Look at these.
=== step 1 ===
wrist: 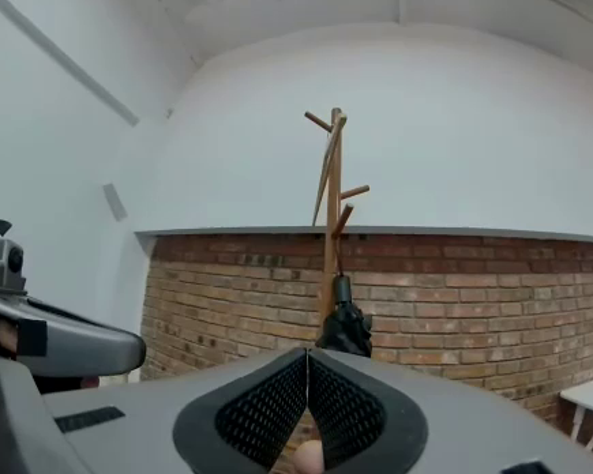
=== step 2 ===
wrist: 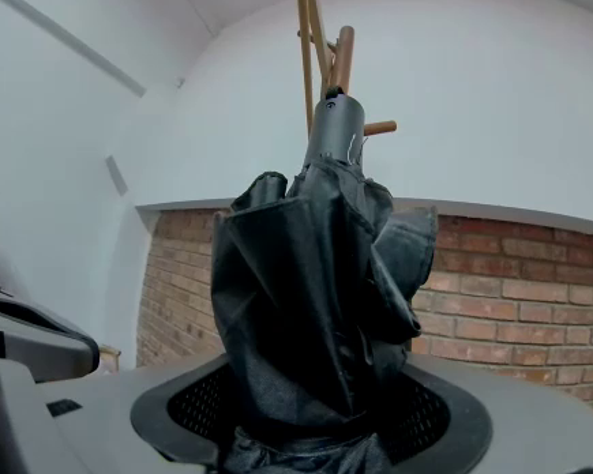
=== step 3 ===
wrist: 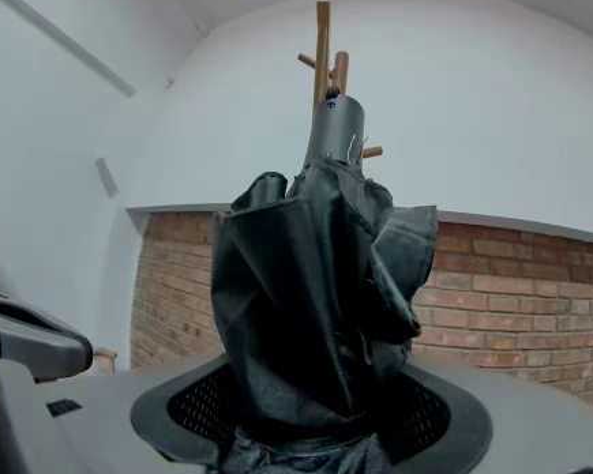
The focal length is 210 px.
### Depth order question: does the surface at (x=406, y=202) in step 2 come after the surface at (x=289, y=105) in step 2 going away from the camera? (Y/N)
N.

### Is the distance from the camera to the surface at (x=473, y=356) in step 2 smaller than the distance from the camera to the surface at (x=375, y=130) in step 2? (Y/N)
N.

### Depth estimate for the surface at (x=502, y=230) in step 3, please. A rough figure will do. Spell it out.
Forty-eight centimetres.

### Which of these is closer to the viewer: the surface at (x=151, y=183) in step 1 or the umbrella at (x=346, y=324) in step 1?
The umbrella at (x=346, y=324) in step 1.

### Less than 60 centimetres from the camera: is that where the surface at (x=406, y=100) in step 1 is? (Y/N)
N.

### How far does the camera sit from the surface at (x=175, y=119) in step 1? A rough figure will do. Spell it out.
One hundred thirty-two centimetres.

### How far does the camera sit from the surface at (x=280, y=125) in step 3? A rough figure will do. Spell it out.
Seventy-one centimetres.

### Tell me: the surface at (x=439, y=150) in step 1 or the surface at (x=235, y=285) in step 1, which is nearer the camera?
The surface at (x=439, y=150) in step 1.

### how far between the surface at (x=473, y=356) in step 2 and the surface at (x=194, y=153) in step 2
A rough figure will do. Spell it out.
One hundred twenty-two centimetres.

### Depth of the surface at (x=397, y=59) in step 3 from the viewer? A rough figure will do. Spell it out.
Sixty-two centimetres.

